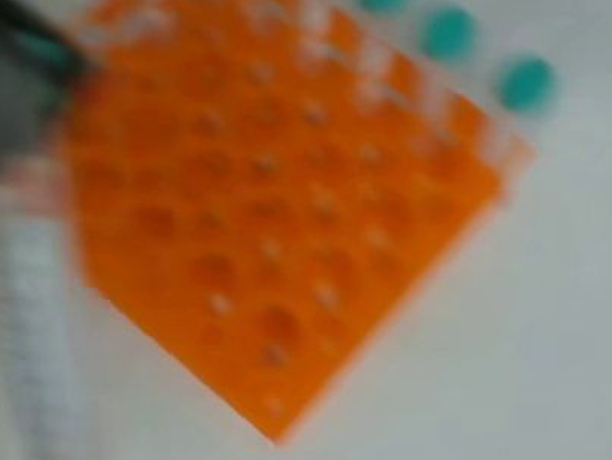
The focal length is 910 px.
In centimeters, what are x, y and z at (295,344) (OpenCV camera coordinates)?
(-0.5, 5.0, 39.3)

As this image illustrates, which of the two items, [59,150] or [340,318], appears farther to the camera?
[59,150]

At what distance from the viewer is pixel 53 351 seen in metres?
0.431

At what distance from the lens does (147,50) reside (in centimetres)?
43.9

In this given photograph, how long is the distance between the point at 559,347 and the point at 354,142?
5.35 inches

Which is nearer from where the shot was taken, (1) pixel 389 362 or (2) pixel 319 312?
(2) pixel 319 312

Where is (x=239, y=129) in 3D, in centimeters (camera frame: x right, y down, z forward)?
(-3.0, -4.6, 41.7)

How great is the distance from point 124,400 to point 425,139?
0.183 meters

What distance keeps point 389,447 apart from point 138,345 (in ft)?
0.419

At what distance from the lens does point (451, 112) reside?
0.405 m

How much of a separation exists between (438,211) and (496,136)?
3.9 centimetres

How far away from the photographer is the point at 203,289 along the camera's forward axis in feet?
1.318

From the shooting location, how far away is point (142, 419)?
1.380ft

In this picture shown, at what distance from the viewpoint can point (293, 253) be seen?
392 mm

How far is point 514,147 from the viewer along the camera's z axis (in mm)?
404

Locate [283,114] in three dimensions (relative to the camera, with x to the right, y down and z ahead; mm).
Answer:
(-10, -53, 418)

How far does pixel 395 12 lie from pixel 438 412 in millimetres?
181

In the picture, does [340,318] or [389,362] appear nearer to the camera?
[340,318]

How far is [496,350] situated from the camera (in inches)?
16.96

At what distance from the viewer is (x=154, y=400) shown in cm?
42.4

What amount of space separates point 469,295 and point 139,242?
15.9cm
